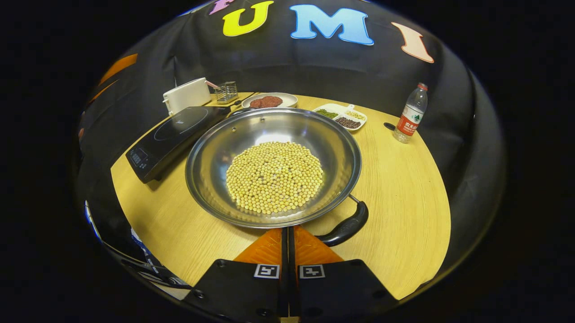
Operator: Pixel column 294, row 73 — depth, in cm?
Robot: It's roughly 55.1 centimetres from the lens.
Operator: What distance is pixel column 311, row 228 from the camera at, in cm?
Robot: Roughly 18.9 centimetres from the viewpoint.
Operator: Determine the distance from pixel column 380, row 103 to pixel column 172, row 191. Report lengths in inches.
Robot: It comes to 31.5 inches.
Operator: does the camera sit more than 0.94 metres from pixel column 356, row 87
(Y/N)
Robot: N
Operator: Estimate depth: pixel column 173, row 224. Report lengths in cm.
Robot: I'd say 17.2 centimetres.
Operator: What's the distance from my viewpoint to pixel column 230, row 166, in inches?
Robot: Its depth is about 10.0 inches.
